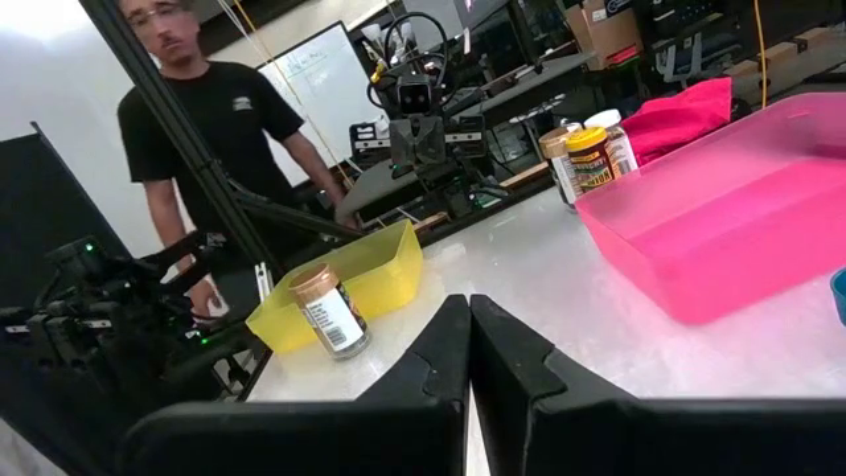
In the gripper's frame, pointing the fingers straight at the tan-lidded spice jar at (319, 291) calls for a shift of 14.1cm left and 17.6cm down.
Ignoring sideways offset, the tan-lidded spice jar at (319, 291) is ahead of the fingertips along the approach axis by 35.1cm.
